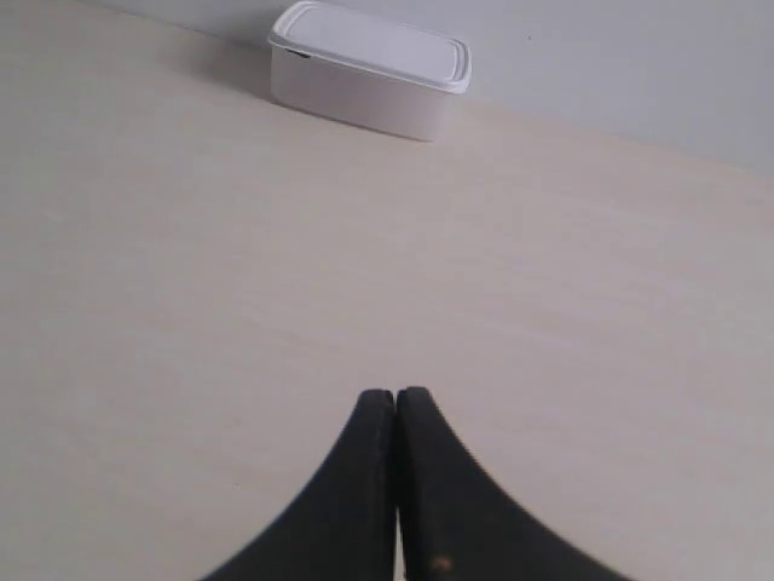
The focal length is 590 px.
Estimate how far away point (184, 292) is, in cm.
35.6
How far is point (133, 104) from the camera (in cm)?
50.6
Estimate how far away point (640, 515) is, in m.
0.305
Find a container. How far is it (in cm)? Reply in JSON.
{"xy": [365, 68], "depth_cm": 52.4}
